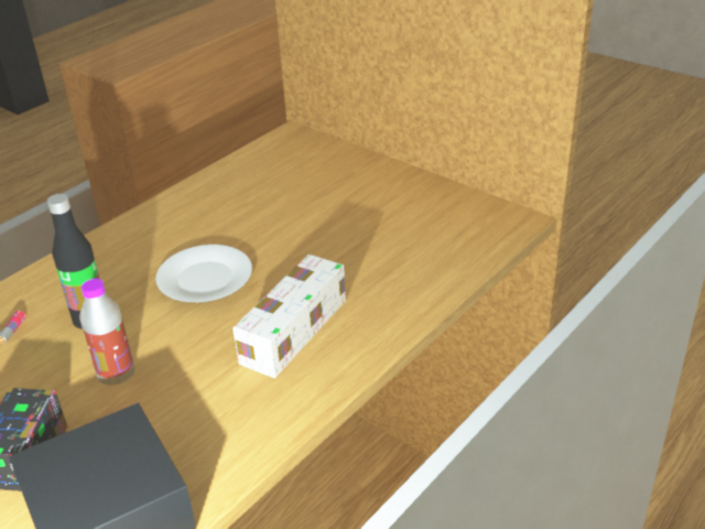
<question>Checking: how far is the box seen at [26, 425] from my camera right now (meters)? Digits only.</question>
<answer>1.2</answer>
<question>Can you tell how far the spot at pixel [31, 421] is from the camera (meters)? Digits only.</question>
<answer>1.2</answer>
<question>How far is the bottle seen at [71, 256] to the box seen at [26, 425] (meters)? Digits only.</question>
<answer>0.3</answer>
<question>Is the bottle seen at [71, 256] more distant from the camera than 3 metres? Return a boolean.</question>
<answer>False</answer>
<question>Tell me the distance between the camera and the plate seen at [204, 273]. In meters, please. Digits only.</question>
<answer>1.5</answer>
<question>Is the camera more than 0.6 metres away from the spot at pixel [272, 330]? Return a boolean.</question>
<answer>True</answer>
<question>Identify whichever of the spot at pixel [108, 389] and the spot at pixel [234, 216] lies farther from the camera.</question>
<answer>spot at pixel [234, 216]</answer>
